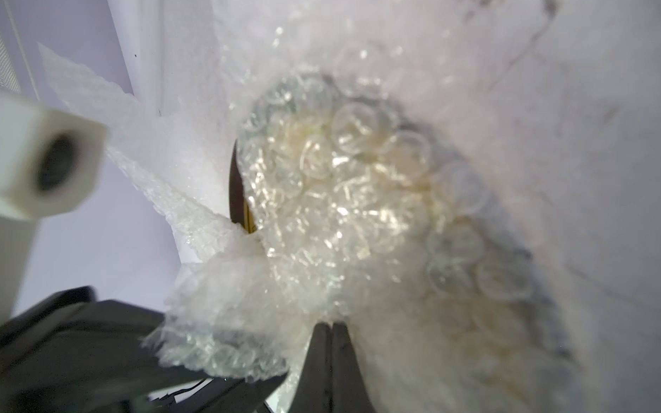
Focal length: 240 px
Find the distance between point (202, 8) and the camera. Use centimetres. 15.0cm
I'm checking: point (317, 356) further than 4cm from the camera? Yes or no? Yes
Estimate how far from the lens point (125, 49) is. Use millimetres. 400mm
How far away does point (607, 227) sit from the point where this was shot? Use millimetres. 48mm
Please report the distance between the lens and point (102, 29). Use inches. 16.2in
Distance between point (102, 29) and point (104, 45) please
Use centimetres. 2.4cm
